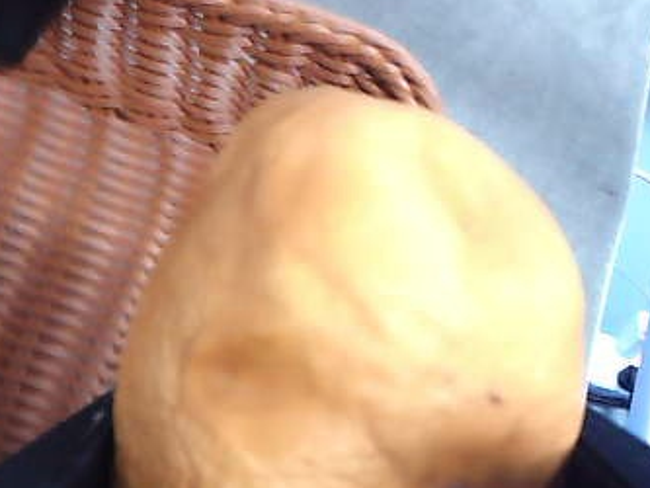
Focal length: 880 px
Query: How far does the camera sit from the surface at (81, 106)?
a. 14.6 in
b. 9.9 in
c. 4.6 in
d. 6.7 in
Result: a. 14.6 in
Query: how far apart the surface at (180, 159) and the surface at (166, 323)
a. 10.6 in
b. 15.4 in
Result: a. 10.6 in
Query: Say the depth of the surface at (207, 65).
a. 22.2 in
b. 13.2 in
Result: b. 13.2 in
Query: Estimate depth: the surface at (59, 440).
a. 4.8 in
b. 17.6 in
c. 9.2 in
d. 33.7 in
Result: a. 4.8 in
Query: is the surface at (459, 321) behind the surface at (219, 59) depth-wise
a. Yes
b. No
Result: b. No
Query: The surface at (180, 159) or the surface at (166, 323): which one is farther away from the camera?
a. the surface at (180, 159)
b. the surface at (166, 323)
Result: a. the surface at (180, 159)
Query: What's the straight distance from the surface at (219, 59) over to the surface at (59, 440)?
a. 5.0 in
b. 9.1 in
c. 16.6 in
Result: b. 9.1 in
